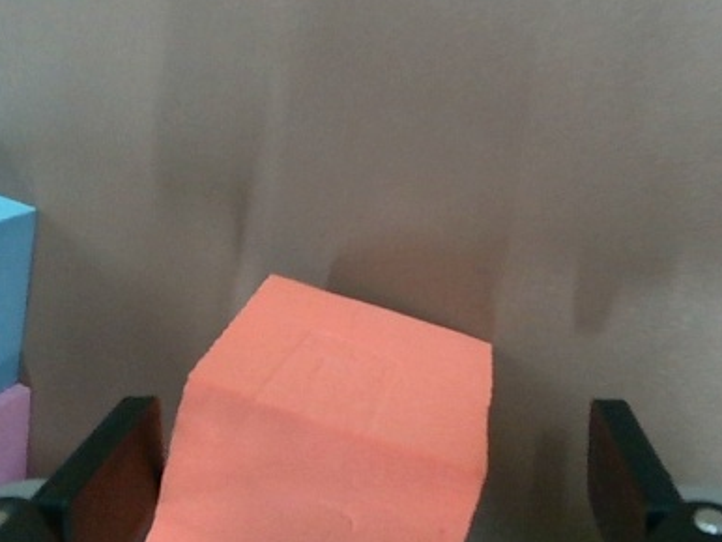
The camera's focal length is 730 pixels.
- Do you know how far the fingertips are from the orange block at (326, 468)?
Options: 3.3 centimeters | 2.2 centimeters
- 3.3 centimeters
